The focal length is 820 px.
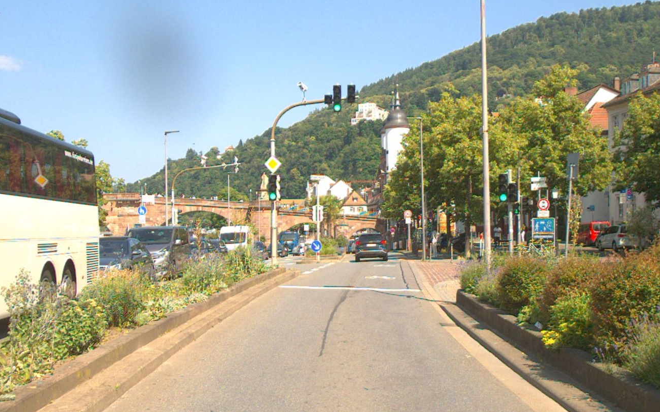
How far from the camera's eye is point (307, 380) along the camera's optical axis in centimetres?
842

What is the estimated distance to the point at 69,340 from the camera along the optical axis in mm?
8382

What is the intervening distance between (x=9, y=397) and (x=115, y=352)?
210cm

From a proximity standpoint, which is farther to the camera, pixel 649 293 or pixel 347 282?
pixel 347 282

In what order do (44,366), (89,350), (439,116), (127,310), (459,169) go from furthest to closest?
1. (439,116)
2. (459,169)
3. (127,310)
4. (89,350)
5. (44,366)

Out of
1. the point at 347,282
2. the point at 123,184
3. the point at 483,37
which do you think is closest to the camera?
the point at 483,37

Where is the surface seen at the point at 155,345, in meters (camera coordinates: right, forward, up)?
(-2.11, 9.83, -1.60)

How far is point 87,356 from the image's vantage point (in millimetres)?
8580

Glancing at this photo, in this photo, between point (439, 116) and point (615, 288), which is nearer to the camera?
point (615, 288)

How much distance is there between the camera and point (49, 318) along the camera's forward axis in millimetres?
7555

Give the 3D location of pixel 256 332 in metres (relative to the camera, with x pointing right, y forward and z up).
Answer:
(-1.10, 12.23, -1.80)

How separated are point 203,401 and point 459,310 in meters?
8.52

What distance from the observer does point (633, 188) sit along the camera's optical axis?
54.6m

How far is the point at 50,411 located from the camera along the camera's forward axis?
6189 mm

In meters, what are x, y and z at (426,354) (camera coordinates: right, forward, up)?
(1.21, 10.31, -1.77)

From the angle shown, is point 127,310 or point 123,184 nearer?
point 127,310

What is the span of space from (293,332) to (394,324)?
7.00 feet

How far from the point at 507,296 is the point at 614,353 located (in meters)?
4.58

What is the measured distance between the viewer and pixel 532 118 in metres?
47.3

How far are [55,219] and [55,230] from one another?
20 centimetres

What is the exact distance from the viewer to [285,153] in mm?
27306

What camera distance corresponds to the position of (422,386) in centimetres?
822

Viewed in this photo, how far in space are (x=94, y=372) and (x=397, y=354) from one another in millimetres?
4095
